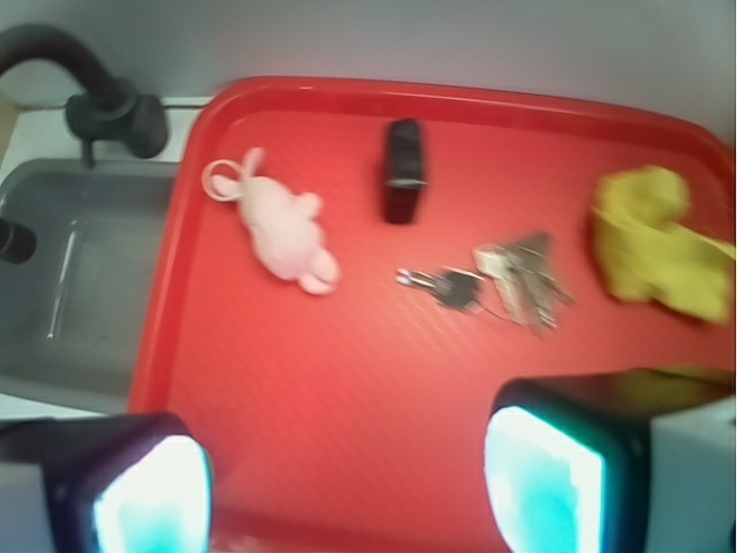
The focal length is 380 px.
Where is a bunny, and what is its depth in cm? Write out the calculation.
Location: (278, 216)
Endpoints: (253, 241), (313, 194)
Size in the image = sqrt((313 - 253)^2 + (241 - 194)^2) = 76 px
Actual size ≈ 4.4 cm
Distance from the camera = focal length * actual size / size in the image = 380 * 4.4 / 76 = 22.0 cm
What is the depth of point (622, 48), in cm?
20.8
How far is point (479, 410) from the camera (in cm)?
21.7
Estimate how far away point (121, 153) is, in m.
0.278
